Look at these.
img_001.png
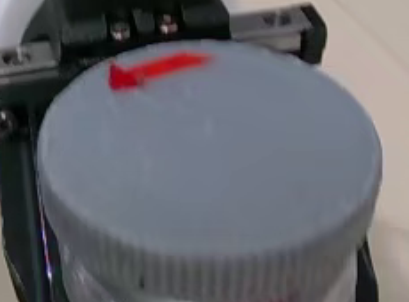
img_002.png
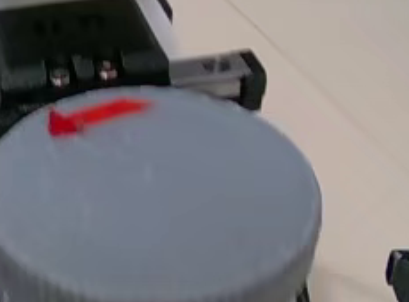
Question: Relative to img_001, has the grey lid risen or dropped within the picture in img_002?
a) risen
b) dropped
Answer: b

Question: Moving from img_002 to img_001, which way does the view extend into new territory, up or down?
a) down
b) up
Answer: a

